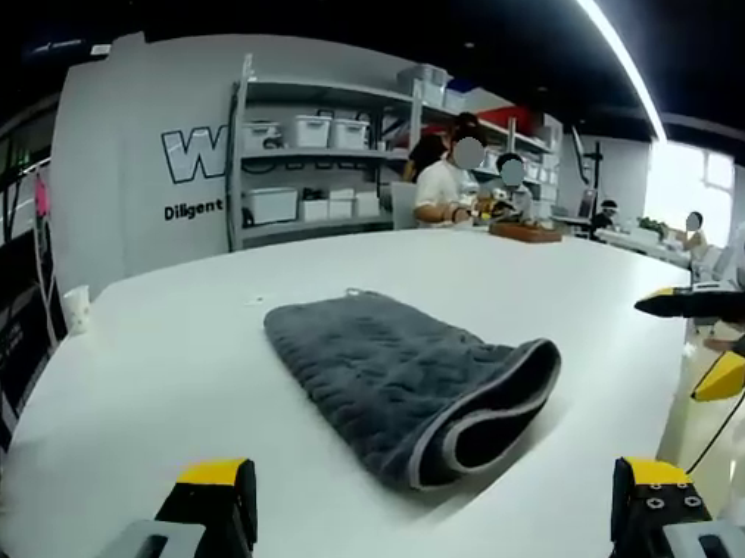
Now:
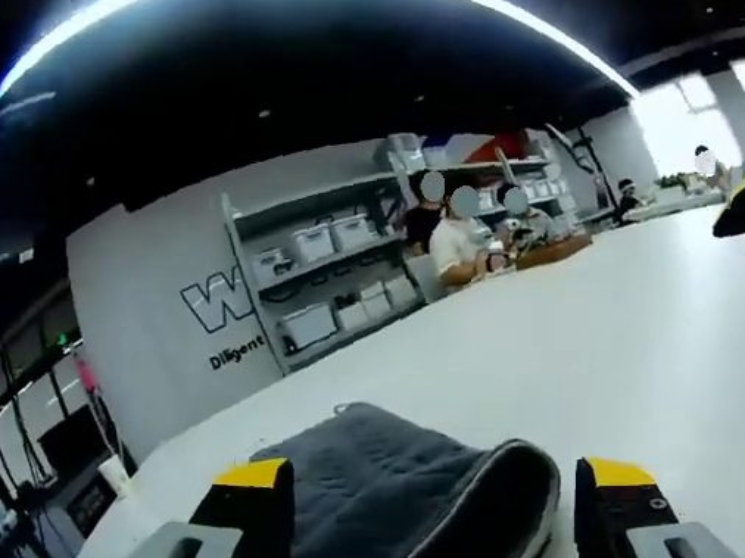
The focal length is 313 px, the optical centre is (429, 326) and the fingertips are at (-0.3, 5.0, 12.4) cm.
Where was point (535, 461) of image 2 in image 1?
[549, 353]
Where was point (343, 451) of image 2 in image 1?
[383, 322]
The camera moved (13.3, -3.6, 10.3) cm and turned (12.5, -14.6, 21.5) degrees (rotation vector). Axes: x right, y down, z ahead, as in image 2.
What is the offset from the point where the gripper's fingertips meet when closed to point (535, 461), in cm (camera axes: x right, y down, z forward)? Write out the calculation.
Same point in image 1: (549, 353)
Lens distortion: large, but it mostly cancels out here
With the camera's turn undone = (549, 353) rotated by (-12.5, 14.6, -21.5) degrees = (673, 360)
Shift in x = 673 - 535 = 138 px
Pixels from centre = 673 - 429 = 244 px
Depth = (focal length × move right - pixels from centre × move ahead) / shift = (313 × 13.3 - 244 × 10.3) / 138 = (4162.9 - 2513.2) / 138 = 1649.7 / 138 = 12.0 cm
Right of the camera ≈ 4.5 cm
Down from the camera ≈ 5.8 cm
Offset = (right, down, depth) - fingertips = (4.5, 5.8, 12.0) - (-0.3, 5.0, 12.4) = (4.8, 0.8, -0.4) cm
Between the fingers? maybe
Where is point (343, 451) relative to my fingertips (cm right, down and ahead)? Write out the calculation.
Same point in image 1: (383, 322)
Lens distortion: small
With the camera's turn undone = (383, 322) rotated by (-12.5, 14.6, -21.5) degrees = (476, 392)
Shift in x = 476 - 343 = 133 px
Pixels from centre = 476 - 429 = 47 px
Depth = (focal length × move right - pixels from centre × move ahead) / shift = (313 × 13.3 - 47 × 10.3) / 133 = (4162.9 - 484.1) / 133 = 3678.8 / 133 = 27.7 cm
Right of the camera ≈ -8.3 cm
Down from the camera ≈ 12.1 cm
Offset = (right, down, depth) - fingertips = (-8.3, 12.1, 27.7) - (-0.3, 5.0, 12.4) = (-8.0, 7.1, 15.3) cm
Between the fingers? no
